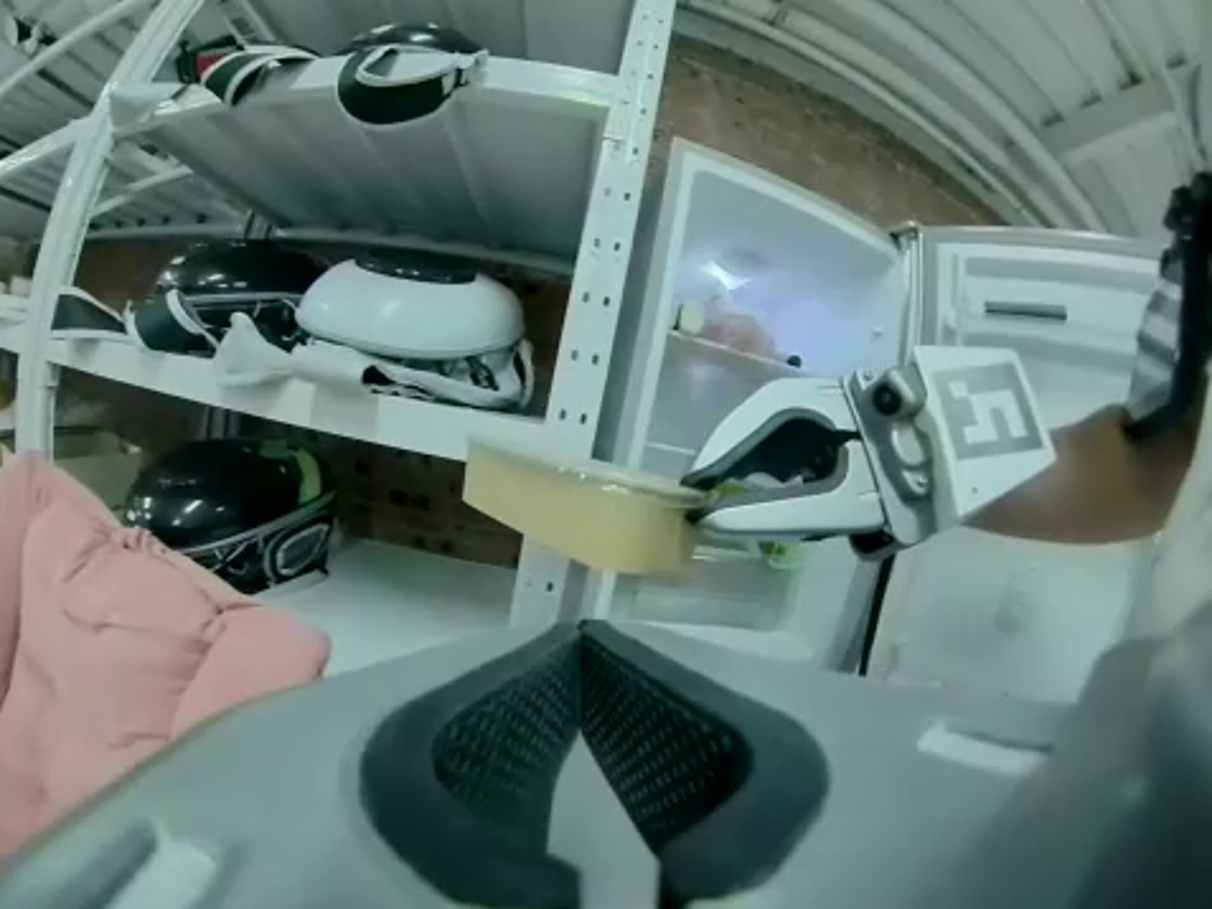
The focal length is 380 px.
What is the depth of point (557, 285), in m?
1.003
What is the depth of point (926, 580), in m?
0.452
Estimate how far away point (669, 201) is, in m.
0.486
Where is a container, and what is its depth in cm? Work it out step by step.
Pixel: (575, 511)
Endpoints: (567, 557), (589, 466)
Size in the image = sqrt((589 - 567)**2 + (557 - 466)**2) = 94 px
Real size ~ 4.8 cm
Distance = focal length * real size / size in the image = 380 * 4.8 / 94 = 19.4 cm
